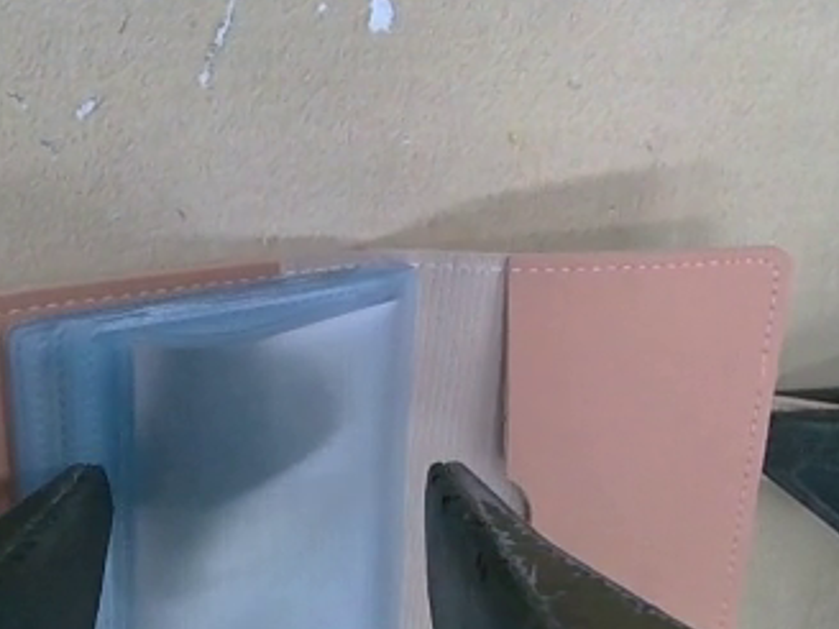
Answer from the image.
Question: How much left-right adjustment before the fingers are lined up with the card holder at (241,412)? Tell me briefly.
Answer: 0.4 centimeters to the left, more or less.

